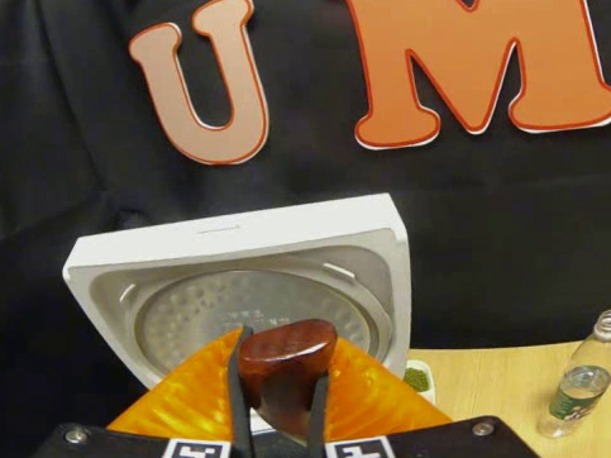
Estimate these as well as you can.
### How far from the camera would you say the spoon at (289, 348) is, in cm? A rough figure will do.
Around 11 centimeters.

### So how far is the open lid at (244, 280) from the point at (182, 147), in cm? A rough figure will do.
It comes to 56 centimeters.

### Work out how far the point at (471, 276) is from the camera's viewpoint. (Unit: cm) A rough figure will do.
Somewhere near 59 centimeters.

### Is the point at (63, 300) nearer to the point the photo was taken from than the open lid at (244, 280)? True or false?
false

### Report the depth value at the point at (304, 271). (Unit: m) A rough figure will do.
Close to 0.25 meters.

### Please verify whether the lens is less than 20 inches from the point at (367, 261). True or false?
true

